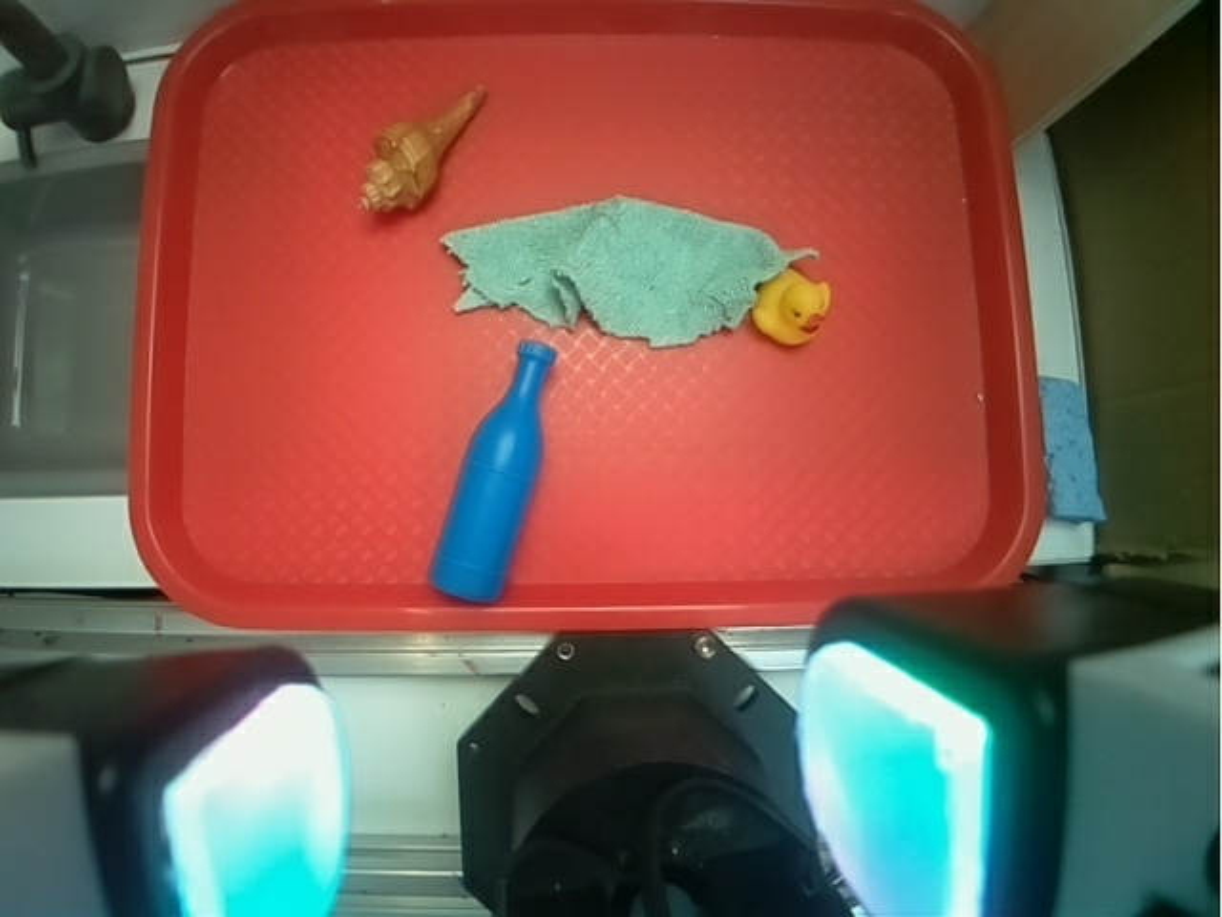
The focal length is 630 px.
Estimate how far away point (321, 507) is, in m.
0.28
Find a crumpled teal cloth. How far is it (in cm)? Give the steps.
Pixel: (623, 270)
Edges: (446, 236), (756, 294)
Span in pixels = sqrt((756 - 446)^2 + (294 - 236)^2) = 315 px
Actual span: about 14.0 cm
Distance = focal length * actual span / span in pixels = 630 * 14.0 / 315 = 28.0 cm
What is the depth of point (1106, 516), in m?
0.29
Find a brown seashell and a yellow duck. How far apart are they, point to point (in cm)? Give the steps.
Brown seashell: at (421, 153), depth: about 26.7 cm
Yellow duck: at (793, 304), depth: about 26.4 cm
Difference in the image plane: about 17.2 cm
Depth difference = 26.7 - 26.4 = 0.3 cm
Straight-line distance = sqrt(difference in the image plane^2 + depth difference^2) = sqrt(17.2^2 + 0.3^2) = 17.2 cm
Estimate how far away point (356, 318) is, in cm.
28.4
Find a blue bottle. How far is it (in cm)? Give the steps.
Pixel: (495, 484)
Edges: (461, 598), (540, 344)
Span in pixels = sqrt((540 - 461)^2 + (598 - 344)^2) = 266 px
Actual span: about 10.8 cm
Distance = focal length * actual span / span in pixels = 630 * 10.8 / 266 = 25.6 cm
